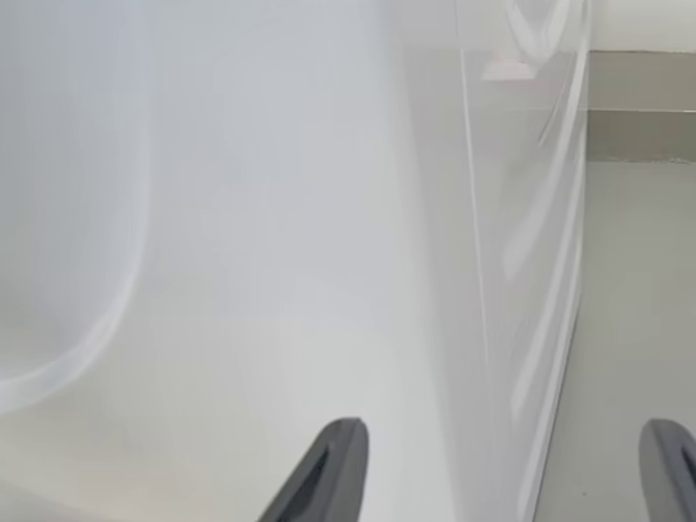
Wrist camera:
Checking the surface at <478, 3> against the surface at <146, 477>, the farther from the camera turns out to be the surface at <146, 477>.
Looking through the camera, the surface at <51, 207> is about twenty-eight centimetres away.
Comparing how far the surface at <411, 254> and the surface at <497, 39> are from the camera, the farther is the surface at <497, 39>.
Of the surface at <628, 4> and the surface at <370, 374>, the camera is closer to the surface at <370, 374>.
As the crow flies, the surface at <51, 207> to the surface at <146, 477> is thirteen centimetres.
